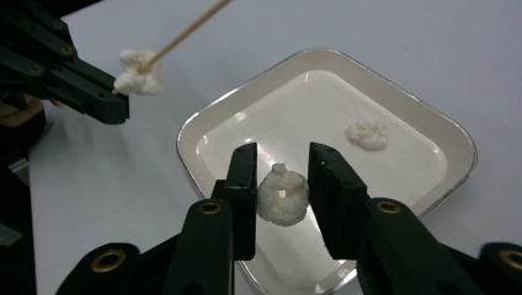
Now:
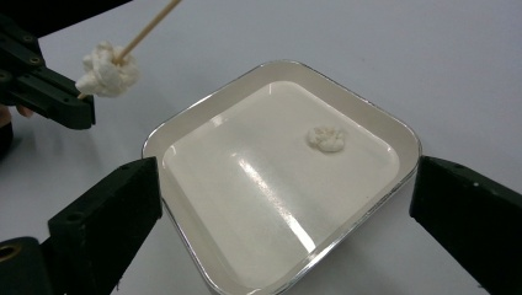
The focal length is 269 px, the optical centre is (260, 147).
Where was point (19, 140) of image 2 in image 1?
[50, 125]
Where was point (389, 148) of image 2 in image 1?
[437, 148]
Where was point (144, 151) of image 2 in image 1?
[179, 141]
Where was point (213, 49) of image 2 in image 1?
[243, 34]
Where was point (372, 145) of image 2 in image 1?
[417, 144]
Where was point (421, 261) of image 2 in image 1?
hidden
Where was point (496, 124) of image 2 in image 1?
out of view
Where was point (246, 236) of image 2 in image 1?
[285, 234]
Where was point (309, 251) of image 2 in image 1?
hidden
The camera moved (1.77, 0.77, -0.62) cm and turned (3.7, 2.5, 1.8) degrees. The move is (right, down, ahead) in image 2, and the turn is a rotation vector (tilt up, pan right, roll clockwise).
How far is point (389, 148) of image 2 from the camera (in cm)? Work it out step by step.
Same point in image 1: (437, 148)
Lens distortion: small
Without the rotation = (437, 148) rotated by (-3.7, -2.5, -1.8) degrees = (421, 160)
Shift in x = 421 − 389 = 32 px
Pixels from centre = 421 − 260 = 161 px
Depth = (focal length × move right − pixels from centre × move ahead) ÷ shift = (269 × 1.77 − 161 × (-0.62)) ÷ 32 = (476.13 − (-99.82)) ÷ 32 = 575.95 ÷ 32 = 18.0 cm
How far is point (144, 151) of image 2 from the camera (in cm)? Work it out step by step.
Same point in image 1: (179, 141)
Lens distortion: small
Without the rotation = (179, 141) rotated by (-3.7, -2.5, -1.8) degrees = (166, 161)
Shift in x = 166 − 144 = 22 px
Pixels from centre = 166 − 260 = -94 px
Depth = (focal length × move right − pixels from centre × move ahead) ÷ shift = (269 × 1.77 − (-94) × (-0.62)) ÷ 22 = (476.13 − 58.28) ÷ 22 = 417.85 ÷ 22 = 19.0 cm
